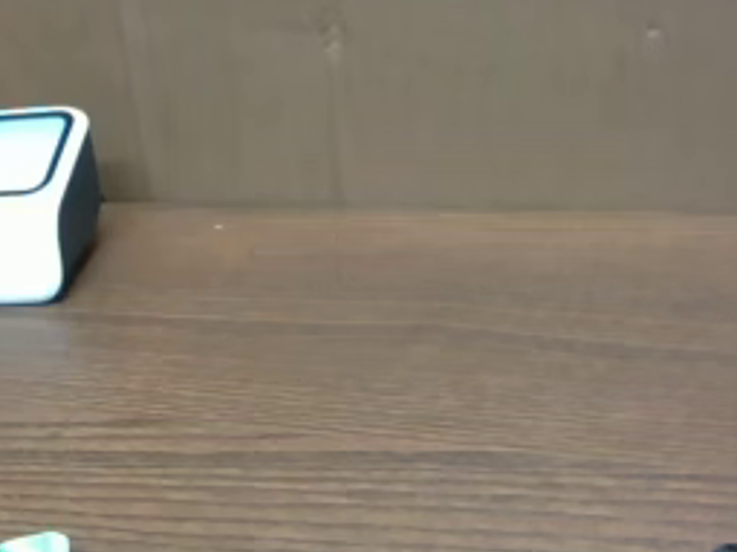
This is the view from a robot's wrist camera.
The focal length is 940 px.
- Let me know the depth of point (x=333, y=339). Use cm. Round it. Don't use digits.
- fifty centimetres
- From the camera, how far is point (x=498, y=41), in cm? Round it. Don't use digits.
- fifty-nine centimetres
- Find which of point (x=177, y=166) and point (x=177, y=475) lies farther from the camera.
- point (x=177, y=166)
